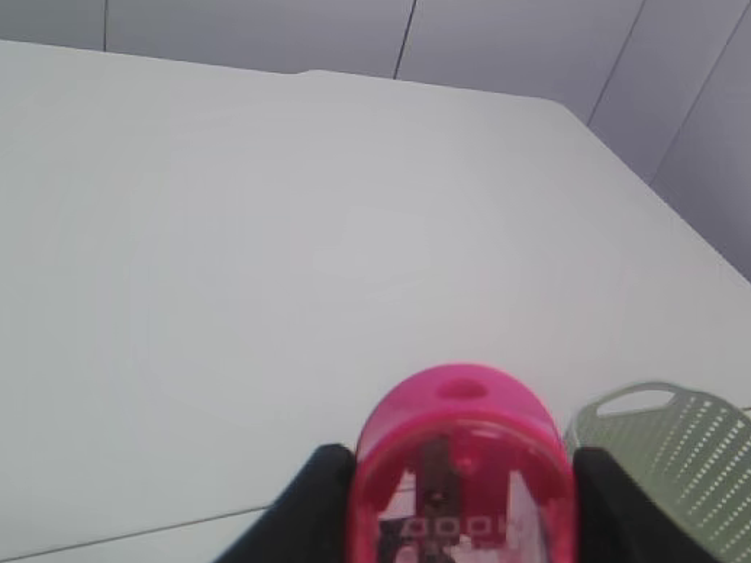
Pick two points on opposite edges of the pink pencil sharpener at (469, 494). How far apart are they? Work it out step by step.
Real size ~ 3.3 cm
Edges: (351, 494), (574, 494)
Apparent size = 574 - 351 = 223 px
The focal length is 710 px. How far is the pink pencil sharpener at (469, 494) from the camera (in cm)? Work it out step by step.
Distance from the camera = focal length * real size / apparent size = 710 * 3.3 / 223 = 10.5 cm
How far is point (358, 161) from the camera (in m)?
0.754
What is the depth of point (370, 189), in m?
0.717
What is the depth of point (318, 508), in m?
0.095
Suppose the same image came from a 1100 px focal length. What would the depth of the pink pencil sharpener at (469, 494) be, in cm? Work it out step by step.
Distance from the camera = focal length * real size / apparent size = 1100 * 3.3 / 223 = 16.3 cm
